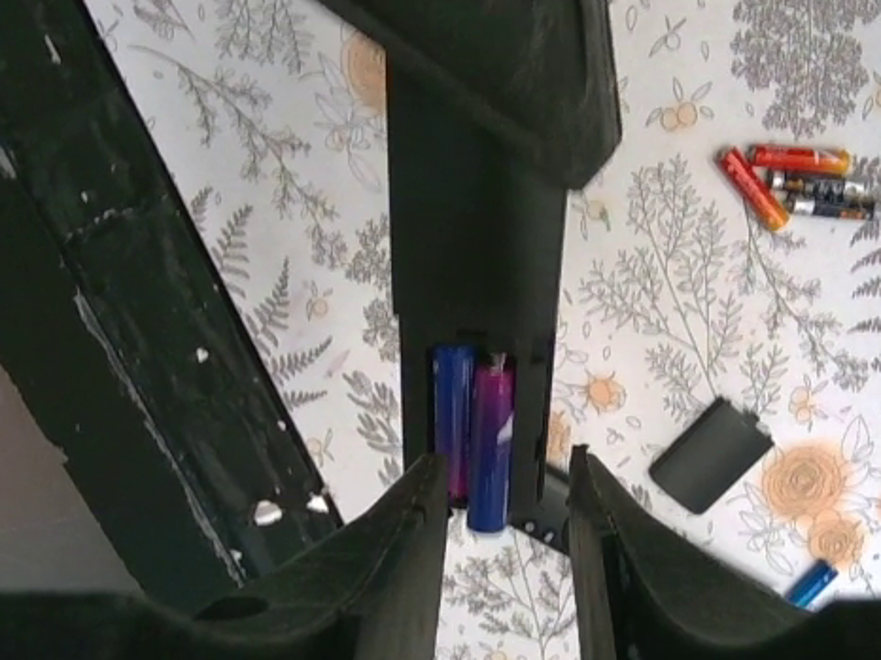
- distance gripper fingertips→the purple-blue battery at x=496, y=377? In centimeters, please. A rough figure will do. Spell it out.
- three centimetres
